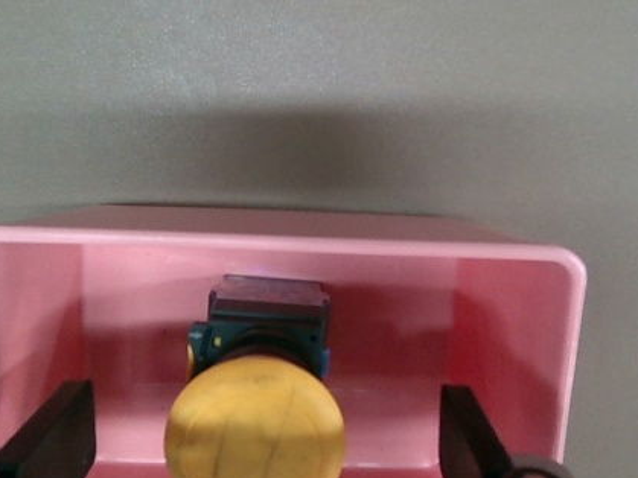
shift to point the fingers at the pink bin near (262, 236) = 0.0 inches to the left, 2.0 inches up
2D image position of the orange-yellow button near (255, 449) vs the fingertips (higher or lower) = lower
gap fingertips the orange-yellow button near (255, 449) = 1.6 inches
